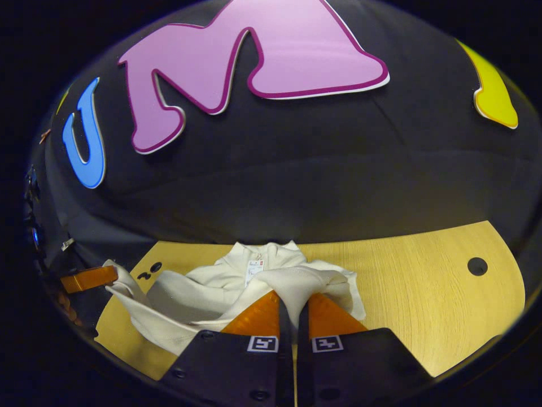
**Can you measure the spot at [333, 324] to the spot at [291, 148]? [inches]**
8 in

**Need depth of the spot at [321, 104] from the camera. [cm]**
17 cm

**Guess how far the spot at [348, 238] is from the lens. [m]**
0.35 m

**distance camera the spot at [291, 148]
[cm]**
22 cm

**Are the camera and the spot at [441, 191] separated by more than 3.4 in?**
yep

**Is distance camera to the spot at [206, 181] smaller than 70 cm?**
yep

